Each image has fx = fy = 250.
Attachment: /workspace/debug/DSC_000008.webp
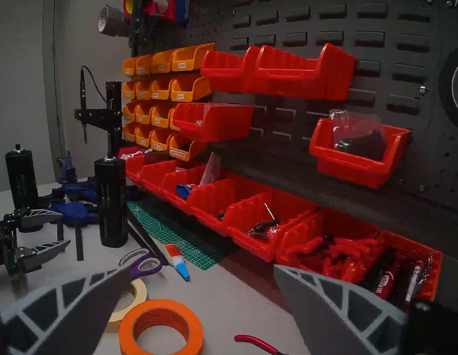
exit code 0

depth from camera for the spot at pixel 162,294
approximately 16.1 inches
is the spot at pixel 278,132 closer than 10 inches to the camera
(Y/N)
N
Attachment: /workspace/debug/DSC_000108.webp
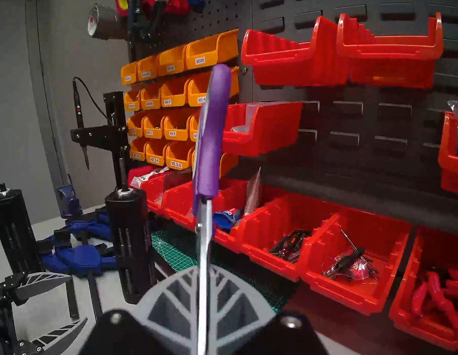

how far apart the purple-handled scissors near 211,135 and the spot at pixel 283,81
approximately 9.4 inches
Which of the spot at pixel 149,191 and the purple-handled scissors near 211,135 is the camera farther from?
the spot at pixel 149,191
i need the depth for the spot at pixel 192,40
approximately 23.6 inches
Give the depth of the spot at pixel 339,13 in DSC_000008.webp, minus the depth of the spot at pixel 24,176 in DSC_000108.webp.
-52.3 inches
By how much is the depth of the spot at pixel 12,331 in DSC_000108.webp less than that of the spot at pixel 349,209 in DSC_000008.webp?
10.0 inches
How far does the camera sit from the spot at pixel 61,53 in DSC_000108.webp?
approximately 59.9 inches
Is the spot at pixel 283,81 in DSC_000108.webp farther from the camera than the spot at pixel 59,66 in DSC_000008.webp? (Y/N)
N
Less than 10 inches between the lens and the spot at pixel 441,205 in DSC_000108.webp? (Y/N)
N
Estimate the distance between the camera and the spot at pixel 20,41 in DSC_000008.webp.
approximately 64.3 inches
